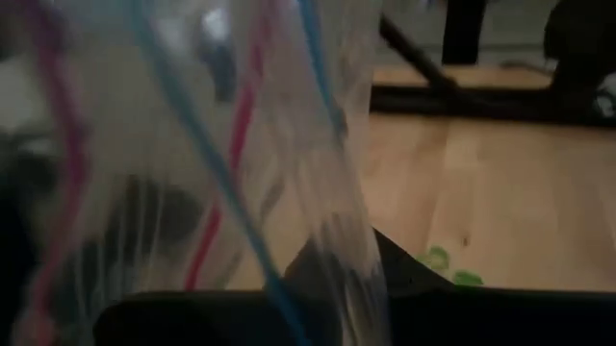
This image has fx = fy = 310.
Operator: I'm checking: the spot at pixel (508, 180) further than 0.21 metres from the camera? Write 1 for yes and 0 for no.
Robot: 1
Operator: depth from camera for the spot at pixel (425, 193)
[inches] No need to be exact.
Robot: I'd say 16 inches.
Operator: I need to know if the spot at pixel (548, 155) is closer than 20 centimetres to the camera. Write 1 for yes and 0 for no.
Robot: 0
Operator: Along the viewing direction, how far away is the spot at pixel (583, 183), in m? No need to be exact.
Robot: Roughly 0.37 metres.
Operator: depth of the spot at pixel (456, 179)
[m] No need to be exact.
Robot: Roughly 0.41 metres.
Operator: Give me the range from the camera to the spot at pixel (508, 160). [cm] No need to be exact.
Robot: It's about 42 centimetres away.
